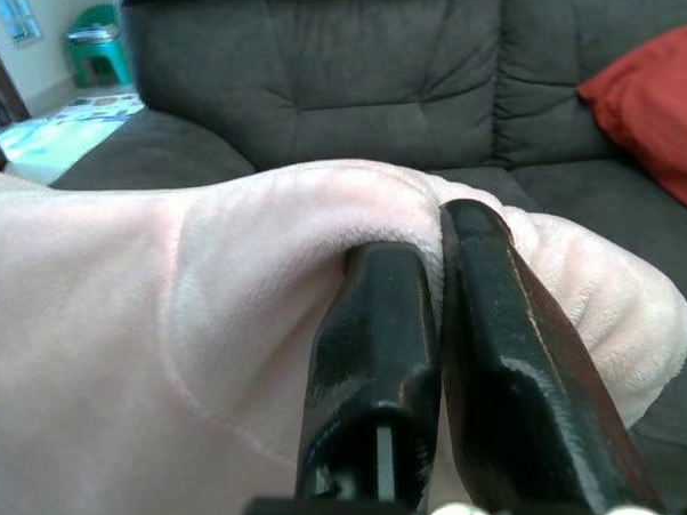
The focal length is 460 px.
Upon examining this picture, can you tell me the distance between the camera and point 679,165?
67.3 centimetres

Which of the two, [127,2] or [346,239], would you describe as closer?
[346,239]

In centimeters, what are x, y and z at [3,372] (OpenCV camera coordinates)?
(-8.6, 2.9, 11.9)

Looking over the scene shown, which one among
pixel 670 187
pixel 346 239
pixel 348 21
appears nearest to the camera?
pixel 346 239

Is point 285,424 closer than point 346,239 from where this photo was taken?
No

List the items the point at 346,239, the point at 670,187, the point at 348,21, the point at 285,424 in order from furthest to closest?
the point at 348,21, the point at 670,187, the point at 285,424, the point at 346,239

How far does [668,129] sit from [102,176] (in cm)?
86.1

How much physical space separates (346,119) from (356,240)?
81.1cm

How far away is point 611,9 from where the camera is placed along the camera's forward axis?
2.607 ft

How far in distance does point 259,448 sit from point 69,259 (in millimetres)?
67

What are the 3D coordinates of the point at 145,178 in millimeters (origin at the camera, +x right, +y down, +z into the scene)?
(-291, -117, 677)

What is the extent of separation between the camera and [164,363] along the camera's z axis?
100 mm

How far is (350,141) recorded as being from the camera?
0.854 m

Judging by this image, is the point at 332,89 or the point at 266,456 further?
the point at 332,89

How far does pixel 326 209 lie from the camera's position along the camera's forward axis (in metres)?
0.080

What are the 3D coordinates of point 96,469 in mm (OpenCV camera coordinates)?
(-64, 55, 121)

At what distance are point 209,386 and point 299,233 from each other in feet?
0.134

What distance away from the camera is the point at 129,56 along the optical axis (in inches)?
33.95

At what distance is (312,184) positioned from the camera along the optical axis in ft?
0.277

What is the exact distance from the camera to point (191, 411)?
10.2 cm

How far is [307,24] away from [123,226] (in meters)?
0.807

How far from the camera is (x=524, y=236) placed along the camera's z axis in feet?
0.318

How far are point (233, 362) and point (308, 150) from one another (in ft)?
2.626
